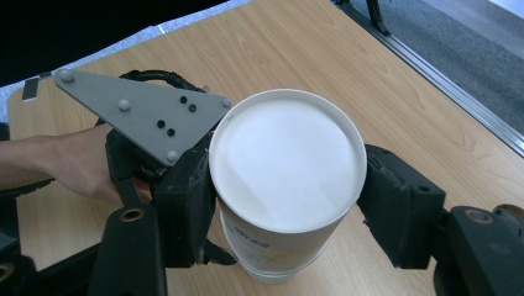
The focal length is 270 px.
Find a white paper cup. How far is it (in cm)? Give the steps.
Position in the image: (288, 151)
Opposite edges: (220, 198), (365, 166)
Size in pixels = sqrt((365 - 220)**2 + (198 - 166)**2) = 148 px
True size ~ 4.7 cm
Distance = focal length * true size / size in pixels = 270 * 4.7 / 148 = 8.6 cm
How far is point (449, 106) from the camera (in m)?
0.395
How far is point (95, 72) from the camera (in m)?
0.463
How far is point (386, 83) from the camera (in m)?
0.421
